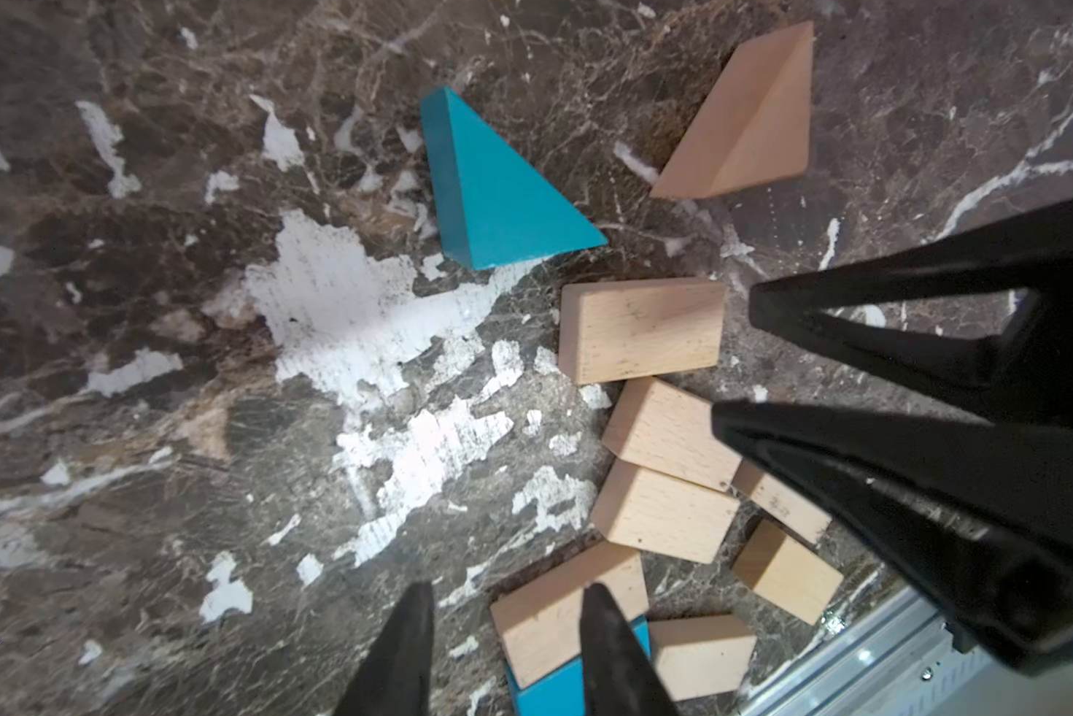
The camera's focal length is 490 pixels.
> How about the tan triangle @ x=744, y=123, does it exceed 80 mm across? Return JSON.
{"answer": false}
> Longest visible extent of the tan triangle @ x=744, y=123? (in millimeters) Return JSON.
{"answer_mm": 52}
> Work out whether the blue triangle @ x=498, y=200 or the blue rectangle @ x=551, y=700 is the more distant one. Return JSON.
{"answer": "blue rectangle"}
